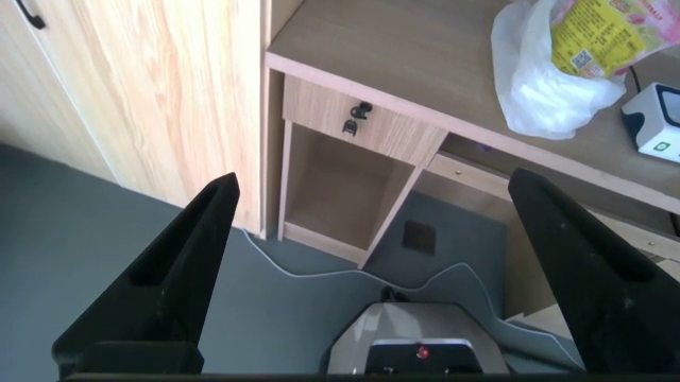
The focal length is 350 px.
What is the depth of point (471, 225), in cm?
116.1
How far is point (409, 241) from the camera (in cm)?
108.9
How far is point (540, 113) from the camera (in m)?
0.48
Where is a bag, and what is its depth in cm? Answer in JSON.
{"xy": [550, 100], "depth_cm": 46.3}
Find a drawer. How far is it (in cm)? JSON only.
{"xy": [393, 134], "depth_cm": 58.0}
